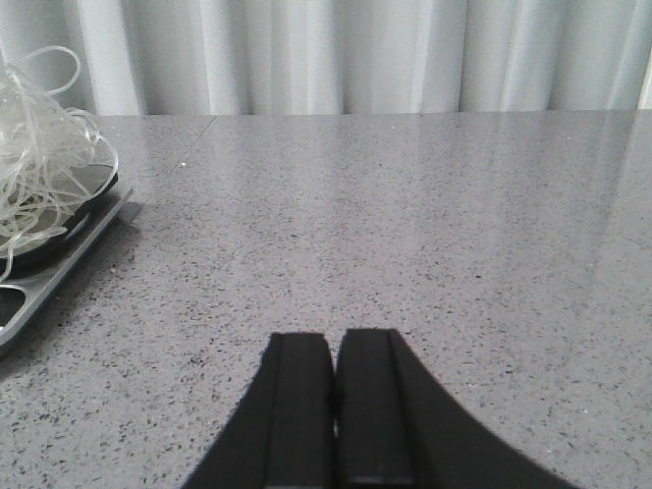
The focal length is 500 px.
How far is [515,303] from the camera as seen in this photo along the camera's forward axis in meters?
0.276

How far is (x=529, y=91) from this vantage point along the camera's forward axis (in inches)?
26.18

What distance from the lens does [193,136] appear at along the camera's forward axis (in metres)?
0.580

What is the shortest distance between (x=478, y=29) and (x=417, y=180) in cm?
31.3

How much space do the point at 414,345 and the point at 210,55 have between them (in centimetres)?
52.1

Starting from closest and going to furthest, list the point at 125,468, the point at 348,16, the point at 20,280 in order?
the point at 125,468 < the point at 20,280 < the point at 348,16

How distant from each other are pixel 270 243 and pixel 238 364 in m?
0.120

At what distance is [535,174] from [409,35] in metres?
0.284

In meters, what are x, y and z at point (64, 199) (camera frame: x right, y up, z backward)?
(-0.164, 0.021, -0.321)

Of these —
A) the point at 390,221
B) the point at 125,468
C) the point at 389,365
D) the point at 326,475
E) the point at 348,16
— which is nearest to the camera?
the point at 326,475

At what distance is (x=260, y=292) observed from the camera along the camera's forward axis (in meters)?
0.288

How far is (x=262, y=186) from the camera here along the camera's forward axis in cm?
43.7

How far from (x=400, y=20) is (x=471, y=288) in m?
0.457

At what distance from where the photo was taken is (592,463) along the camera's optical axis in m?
0.185

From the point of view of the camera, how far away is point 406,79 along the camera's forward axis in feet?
2.179

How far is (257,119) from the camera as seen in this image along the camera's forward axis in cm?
64.5

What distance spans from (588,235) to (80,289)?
328 millimetres

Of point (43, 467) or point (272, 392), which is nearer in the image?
point (272, 392)

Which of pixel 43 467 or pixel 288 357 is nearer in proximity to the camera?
pixel 288 357

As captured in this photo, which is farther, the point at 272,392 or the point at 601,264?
the point at 601,264

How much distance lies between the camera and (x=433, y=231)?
0.354 m

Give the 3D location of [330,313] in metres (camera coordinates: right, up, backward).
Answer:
(0.004, -0.043, -0.269)

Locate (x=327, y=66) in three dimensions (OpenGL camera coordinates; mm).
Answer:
(6, 213, -647)
